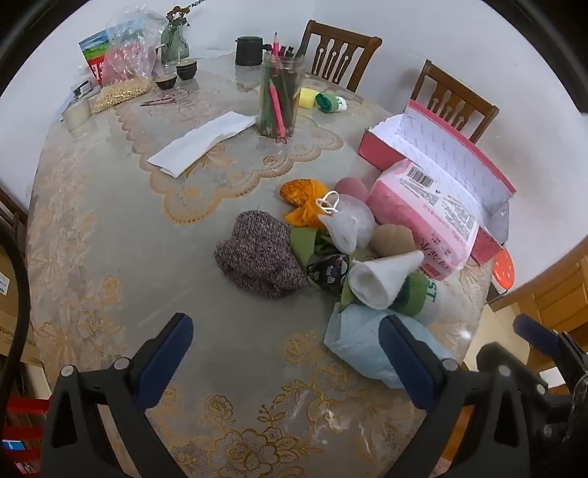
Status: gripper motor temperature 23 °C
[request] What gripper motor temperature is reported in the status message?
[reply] The reported gripper motor temperature is 23 °C.
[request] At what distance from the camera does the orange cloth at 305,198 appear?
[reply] In this image, the depth of the orange cloth at 305,198 is roughly 0.238 m.
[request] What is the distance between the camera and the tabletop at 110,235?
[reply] The tabletop at 110,235 has a depth from the camera of 0.212 m.
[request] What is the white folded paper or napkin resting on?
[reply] The patterned table
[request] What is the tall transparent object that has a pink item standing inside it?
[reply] It is a clear container holding pens and similar items.
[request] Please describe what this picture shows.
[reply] The picture shows a table with a floral pattern holding a pile of assorted cloths, a pink and white box, a clear container of pens and other small items, with wooden chairs behind it and dark gripper fingers in the foreground.
